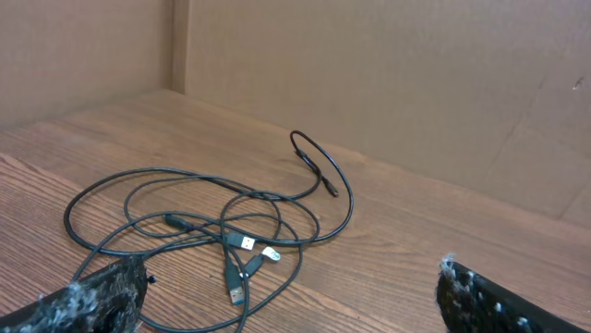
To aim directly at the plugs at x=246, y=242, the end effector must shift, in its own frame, down.
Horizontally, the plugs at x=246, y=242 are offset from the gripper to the left.
